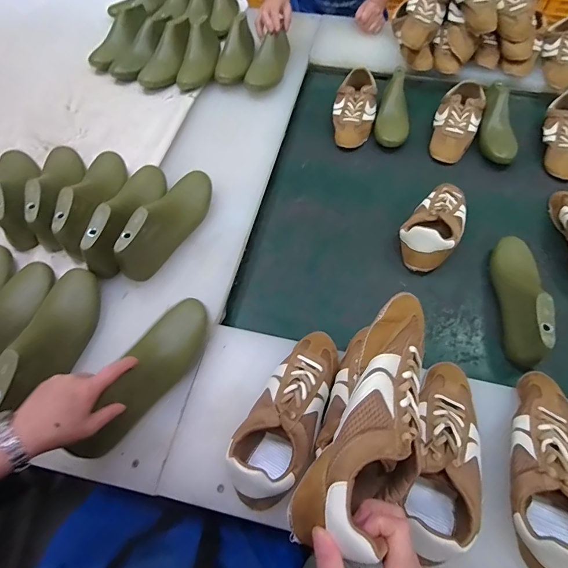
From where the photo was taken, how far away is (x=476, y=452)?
44.1 cm

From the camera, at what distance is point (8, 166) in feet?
2.333

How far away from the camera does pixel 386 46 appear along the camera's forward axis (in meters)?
1.067

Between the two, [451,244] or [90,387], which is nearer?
[90,387]

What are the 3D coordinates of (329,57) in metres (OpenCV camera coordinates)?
(0.132, -0.655, 1.048)

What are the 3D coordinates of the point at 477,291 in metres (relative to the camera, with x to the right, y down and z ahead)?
(0.357, 0.014, 0.667)

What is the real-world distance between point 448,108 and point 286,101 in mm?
388

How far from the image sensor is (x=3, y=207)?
614 millimetres

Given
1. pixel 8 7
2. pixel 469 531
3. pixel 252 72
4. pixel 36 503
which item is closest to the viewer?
pixel 469 531

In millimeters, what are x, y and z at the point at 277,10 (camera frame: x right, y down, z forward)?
(-17, -682, 902)

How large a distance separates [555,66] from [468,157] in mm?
382

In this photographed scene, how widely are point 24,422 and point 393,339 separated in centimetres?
38.1

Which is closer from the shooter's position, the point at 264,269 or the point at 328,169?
the point at 264,269

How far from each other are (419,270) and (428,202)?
5.83 inches

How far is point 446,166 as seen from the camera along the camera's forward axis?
849 millimetres

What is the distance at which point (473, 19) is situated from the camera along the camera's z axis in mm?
917

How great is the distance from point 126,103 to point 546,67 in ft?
3.548

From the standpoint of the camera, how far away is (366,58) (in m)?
1.064

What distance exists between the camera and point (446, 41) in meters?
0.957

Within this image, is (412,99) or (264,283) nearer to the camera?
(264,283)

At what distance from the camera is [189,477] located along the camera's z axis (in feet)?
1.554

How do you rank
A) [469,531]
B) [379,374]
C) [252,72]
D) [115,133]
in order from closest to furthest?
[379,374], [469,531], [115,133], [252,72]

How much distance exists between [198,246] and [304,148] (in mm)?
397
